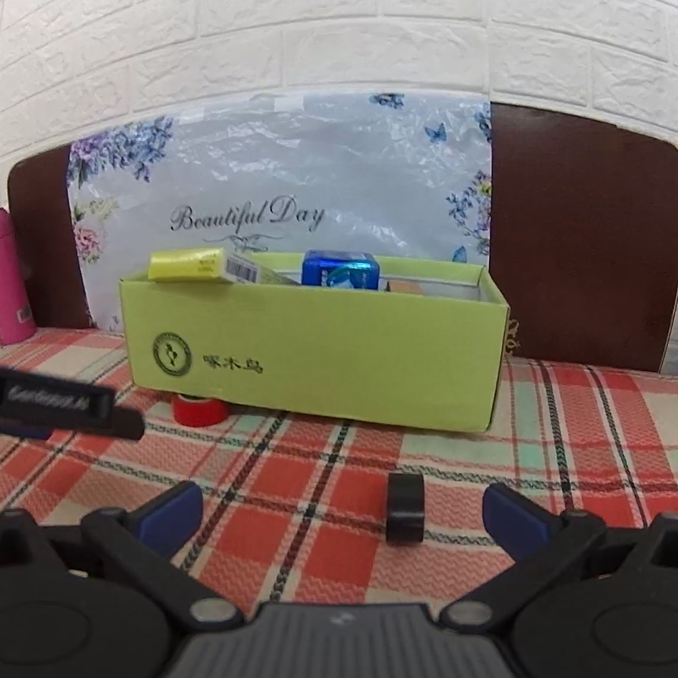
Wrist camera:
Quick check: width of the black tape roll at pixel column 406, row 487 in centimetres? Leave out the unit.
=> 1.9
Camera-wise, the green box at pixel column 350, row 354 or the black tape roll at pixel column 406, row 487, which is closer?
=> black tape roll
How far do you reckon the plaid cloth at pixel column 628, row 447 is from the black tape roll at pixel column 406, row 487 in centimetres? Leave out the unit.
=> 18.6
